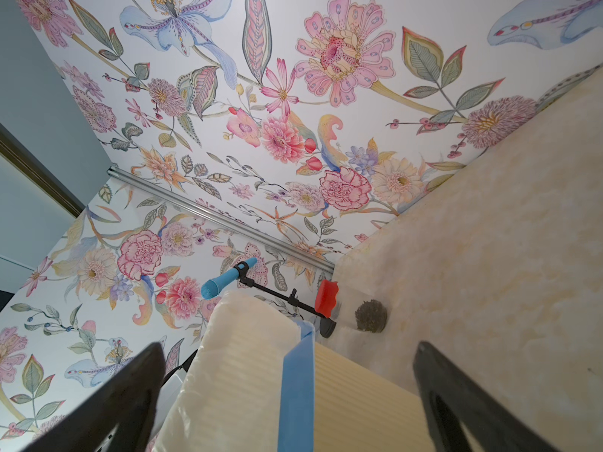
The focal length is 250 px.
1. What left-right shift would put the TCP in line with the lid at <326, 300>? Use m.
Right by 0.073 m
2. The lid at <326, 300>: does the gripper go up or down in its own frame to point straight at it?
Down
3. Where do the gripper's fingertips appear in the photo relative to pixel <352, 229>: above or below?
Below
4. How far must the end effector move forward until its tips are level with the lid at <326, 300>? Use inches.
~13.0 in
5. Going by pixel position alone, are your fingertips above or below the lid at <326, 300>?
Below
